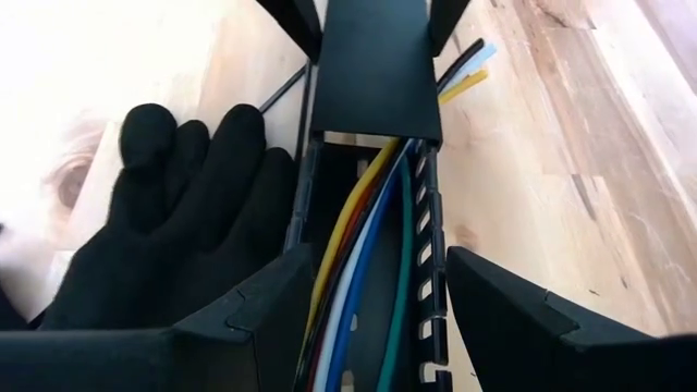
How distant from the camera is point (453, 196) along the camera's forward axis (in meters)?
0.176

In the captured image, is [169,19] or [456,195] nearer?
[456,195]

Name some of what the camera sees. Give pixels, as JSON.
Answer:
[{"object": "cables", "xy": [365, 240]}]

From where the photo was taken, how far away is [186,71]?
0.205 m

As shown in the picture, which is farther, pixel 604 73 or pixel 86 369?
pixel 604 73

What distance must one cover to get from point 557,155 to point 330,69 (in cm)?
13.5

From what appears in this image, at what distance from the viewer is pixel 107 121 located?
0.185 m

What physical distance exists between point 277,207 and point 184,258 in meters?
0.042

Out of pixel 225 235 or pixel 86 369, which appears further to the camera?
pixel 225 235

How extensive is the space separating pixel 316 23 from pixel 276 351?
0.127m

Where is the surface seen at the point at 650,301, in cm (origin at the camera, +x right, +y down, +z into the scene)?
(13.4, 4.5, 15.7)

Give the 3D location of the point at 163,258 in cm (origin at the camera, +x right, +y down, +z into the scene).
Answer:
(-7.2, 2.2, 13.4)

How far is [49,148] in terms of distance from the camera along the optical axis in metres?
0.174

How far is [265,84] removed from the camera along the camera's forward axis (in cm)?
20.4

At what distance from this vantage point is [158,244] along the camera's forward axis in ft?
0.441

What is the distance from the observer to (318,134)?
0.128 meters

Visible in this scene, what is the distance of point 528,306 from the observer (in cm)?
6.7

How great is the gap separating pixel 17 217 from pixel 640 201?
11.86 inches
